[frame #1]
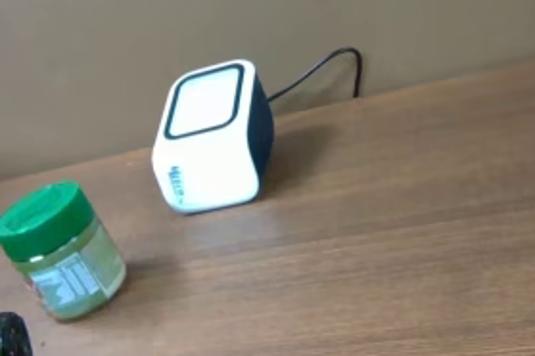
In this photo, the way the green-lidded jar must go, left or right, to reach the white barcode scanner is right.
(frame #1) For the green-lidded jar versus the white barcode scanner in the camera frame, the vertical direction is down.
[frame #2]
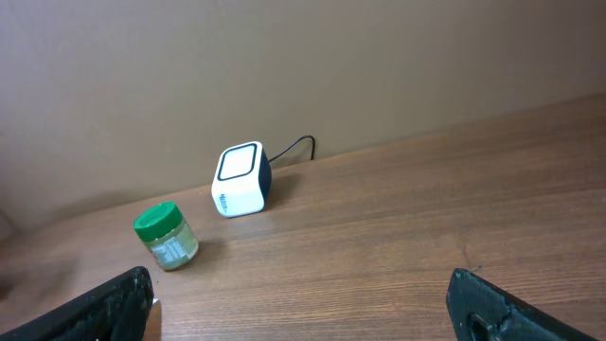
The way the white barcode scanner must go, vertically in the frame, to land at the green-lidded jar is down.
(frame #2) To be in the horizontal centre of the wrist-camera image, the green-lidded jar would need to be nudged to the right.
